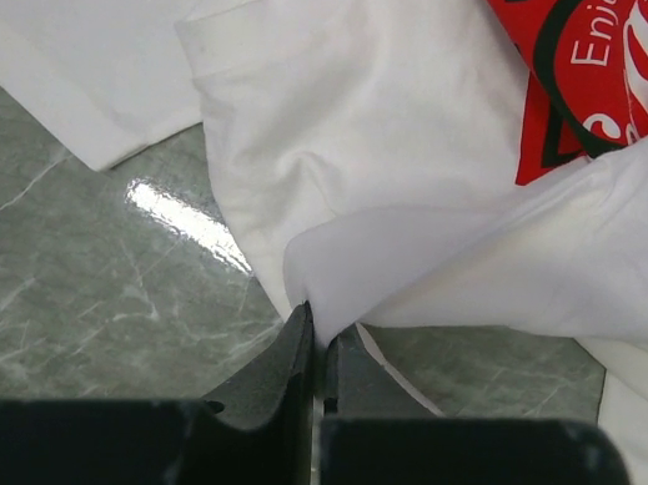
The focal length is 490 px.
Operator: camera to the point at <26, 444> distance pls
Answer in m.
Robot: In camera coordinates, the point at <26, 444> has a depth of 0.033 m.
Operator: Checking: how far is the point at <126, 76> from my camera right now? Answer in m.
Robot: The point at <126, 76> lies at roughly 0.242 m from the camera.
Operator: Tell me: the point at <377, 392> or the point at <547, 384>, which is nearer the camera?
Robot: The point at <377, 392> and the point at <547, 384> differ in depth, and the closer of them is the point at <377, 392>.
